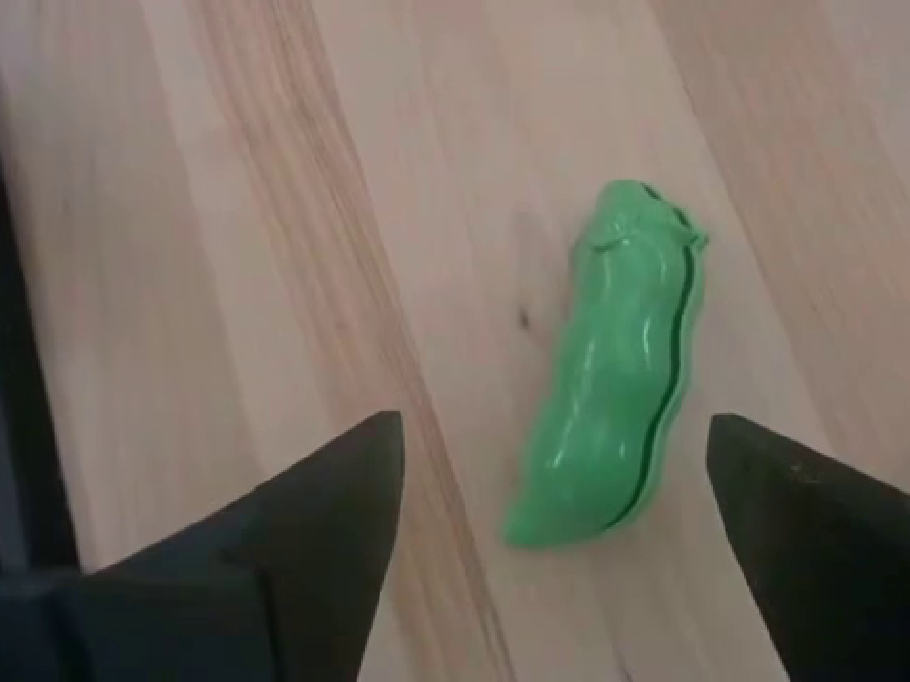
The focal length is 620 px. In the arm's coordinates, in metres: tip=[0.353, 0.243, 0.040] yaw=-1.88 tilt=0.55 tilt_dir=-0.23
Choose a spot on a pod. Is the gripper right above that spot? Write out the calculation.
Pod: pixel (610, 384)
Spot straight below the gripper: (568, 439)
Offset right in the image ≈ 0.009 m
Offset up in the image ≈ 0.011 m
Image right, in the arm's axes = (cos(yaw), sin(yaw)) = (cos(-1.88), sin(-1.88)) = (-0.304, -0.953)
Image up, in the arm's axes = (-sin(yaw), cos(yaw)) = (0.953, -0.304)
Move = offset right × image right + offset up × image up = 0.009 × (-0.304, -0.953) + 0.011 × (0.953, -0.304) = (0.008, -0.012) m
Target = tip + move = (0.353, 0.243) + (0.008, -0.012) = (0.361, 0.231) m
Length of the move = √(0.008² + (-0.012)²) = 0.014 m
Lined up (within 0.02 m)? 0.014 < 0.02, so yes
